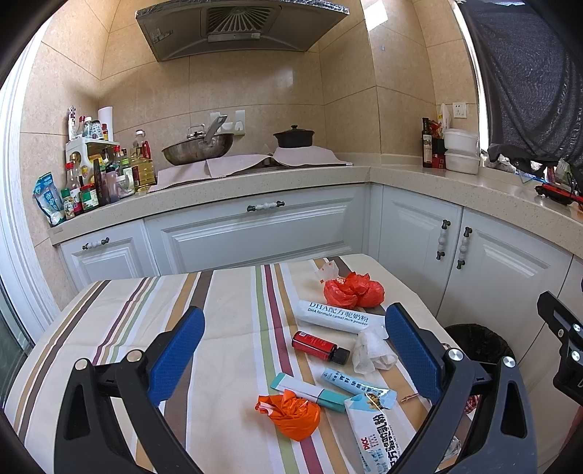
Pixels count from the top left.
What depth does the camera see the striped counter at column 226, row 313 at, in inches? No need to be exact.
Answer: ~13 inches
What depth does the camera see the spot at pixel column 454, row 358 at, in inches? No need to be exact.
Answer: ~2 inches
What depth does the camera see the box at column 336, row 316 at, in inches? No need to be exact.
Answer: ~11 inches
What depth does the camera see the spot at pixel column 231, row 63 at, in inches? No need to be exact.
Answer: ~35 inches
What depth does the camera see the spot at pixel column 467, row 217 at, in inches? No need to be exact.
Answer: ~18 inches
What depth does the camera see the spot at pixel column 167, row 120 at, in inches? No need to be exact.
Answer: ~35 inches
